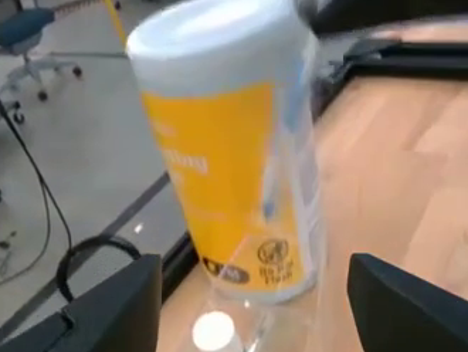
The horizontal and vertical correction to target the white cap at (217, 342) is 1cm left and 10cm down.
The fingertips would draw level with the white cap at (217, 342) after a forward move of 9cm.
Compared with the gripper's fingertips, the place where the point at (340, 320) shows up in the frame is lower.
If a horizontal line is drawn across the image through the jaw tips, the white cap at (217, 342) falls below it.
